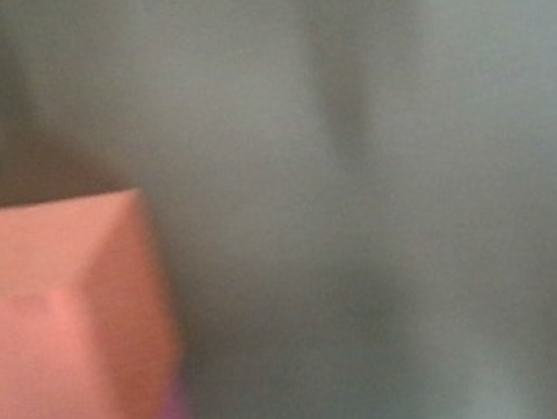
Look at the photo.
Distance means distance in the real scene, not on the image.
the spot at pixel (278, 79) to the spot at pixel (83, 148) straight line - 0.06 m.
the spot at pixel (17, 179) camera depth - 0.25 m.
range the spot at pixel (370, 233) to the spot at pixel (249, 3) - 0.08 m.
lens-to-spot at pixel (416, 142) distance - 0.23 m.
